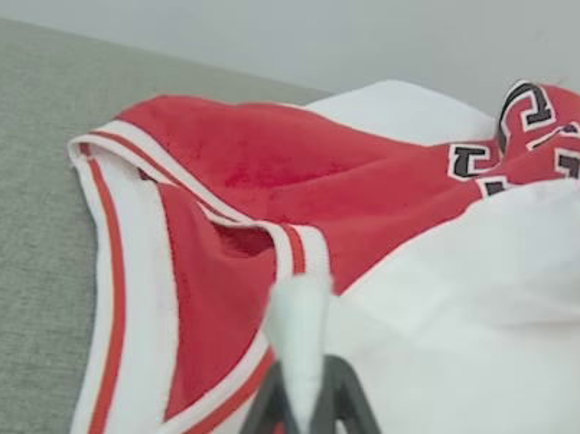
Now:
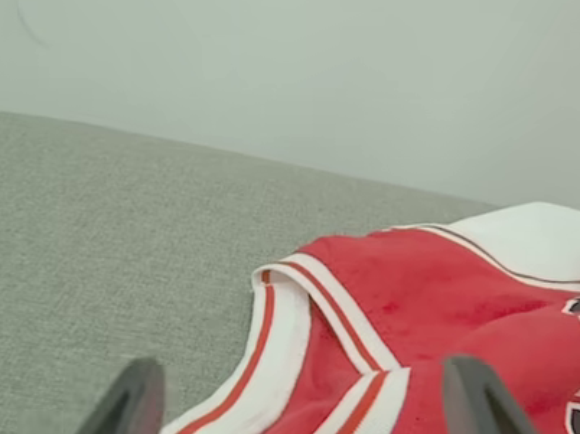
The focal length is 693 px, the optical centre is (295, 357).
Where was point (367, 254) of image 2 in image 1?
[198, 120]
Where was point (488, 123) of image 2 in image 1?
[353, 17]
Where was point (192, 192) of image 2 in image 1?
[4, 63]
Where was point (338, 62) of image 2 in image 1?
out of view
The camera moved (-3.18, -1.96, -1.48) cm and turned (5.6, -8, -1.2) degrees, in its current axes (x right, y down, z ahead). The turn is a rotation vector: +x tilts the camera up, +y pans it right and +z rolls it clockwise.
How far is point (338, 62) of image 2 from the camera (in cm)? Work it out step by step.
Match in image 1: out of view, so can't triangulate
Depth by eye ≈ 54.7 cm
